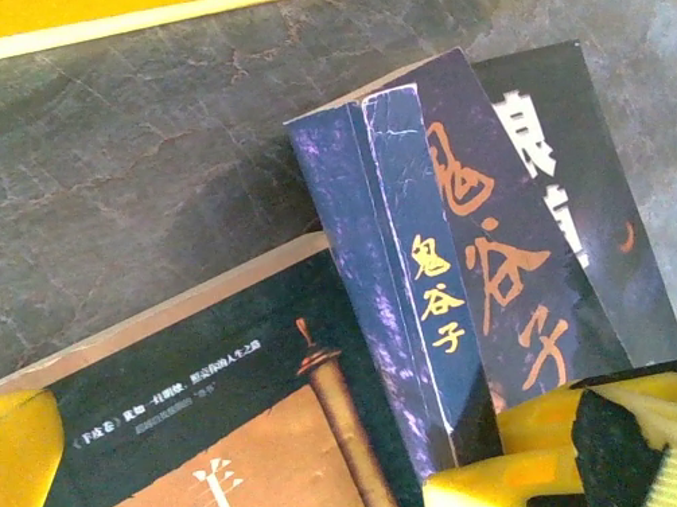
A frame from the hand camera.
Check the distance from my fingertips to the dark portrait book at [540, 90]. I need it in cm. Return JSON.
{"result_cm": 22.4}
